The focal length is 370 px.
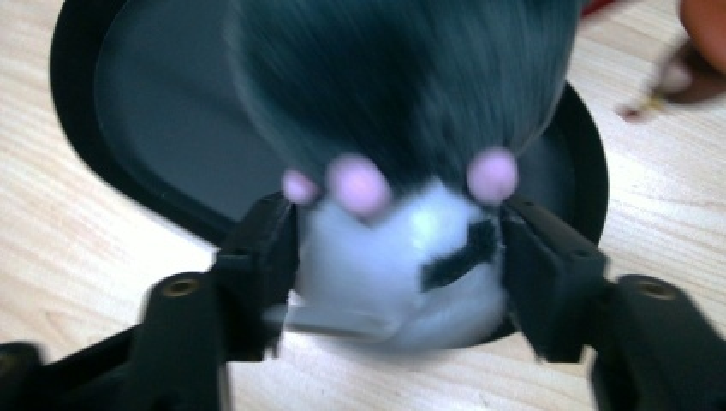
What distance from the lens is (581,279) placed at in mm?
70

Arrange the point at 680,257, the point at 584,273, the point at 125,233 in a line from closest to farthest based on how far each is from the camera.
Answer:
the point at 584,273, the point at 680,257, the point at 125,233

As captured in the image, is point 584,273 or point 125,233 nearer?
point 584,273

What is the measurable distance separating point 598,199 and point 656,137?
2.48 inches

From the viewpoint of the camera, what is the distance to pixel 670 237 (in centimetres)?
19.6

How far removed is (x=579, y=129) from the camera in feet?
0.602

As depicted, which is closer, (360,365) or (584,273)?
(584,273)

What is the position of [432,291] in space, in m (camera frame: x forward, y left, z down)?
(0.088, -0.017, 0.021)

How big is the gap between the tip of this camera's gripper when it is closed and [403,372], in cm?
12.6

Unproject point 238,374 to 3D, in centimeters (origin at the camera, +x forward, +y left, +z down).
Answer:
(21.0, 7.0, 9.6)

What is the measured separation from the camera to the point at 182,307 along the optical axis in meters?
0.064

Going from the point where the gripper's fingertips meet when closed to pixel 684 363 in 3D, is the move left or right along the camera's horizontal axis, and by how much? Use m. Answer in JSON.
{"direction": "right", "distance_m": 0.036}

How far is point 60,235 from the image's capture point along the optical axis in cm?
22.3

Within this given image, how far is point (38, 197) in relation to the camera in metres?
0.225

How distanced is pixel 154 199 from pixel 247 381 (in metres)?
0.115

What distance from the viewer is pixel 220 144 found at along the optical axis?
8.45 inches

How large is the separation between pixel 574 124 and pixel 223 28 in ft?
0.661

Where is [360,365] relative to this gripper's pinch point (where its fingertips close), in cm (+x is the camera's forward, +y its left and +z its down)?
(9.3, 1.0, 8.2)

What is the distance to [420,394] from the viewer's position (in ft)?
0.664

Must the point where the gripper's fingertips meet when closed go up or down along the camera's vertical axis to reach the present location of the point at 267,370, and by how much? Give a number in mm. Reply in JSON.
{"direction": "down", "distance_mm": 87}

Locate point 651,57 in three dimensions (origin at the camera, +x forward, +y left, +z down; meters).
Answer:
(0.201, -0.158, -0.081)

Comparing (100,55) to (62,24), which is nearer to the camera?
(62,24)

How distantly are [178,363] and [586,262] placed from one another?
0.071m

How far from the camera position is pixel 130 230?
8.63 inches

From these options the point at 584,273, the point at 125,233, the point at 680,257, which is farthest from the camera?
the point at 125,233

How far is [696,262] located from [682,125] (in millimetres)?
73

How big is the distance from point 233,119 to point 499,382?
0.208 meters
